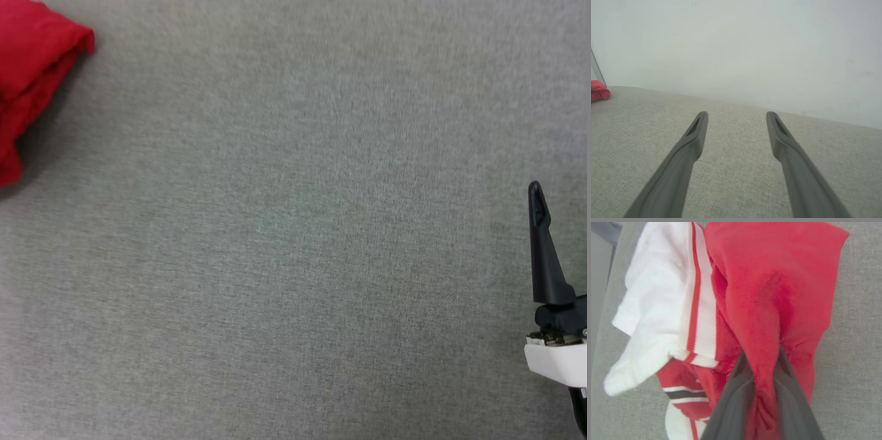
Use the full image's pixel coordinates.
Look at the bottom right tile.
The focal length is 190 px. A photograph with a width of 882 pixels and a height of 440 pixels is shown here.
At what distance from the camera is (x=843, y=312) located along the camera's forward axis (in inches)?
5.97

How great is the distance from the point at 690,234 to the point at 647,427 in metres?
0.19

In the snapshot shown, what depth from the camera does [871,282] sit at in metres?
0.15

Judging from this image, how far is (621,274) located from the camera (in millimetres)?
254

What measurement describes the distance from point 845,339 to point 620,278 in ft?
0.87

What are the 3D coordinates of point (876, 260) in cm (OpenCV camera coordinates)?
(12.6, -6.5, 15.1)

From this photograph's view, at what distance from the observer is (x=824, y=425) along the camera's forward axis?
14.2 centimetres

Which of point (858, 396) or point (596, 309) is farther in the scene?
point (596, 309)

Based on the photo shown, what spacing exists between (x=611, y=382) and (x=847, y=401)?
172 mm

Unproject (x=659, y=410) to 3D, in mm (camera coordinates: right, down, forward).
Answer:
(-75, 78, 194)

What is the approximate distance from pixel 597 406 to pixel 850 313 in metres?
0.28

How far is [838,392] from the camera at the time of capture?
0.465 ft

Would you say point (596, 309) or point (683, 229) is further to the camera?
point (596, 309)

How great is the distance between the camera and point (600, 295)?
0.62m

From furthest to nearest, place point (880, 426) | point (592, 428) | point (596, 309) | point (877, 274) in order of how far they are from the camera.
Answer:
1. point (596, 309)
2. point (592, 428)
3. point (877, 274)
4. point (880, 426)

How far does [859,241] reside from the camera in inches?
6.29

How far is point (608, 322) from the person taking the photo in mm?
242
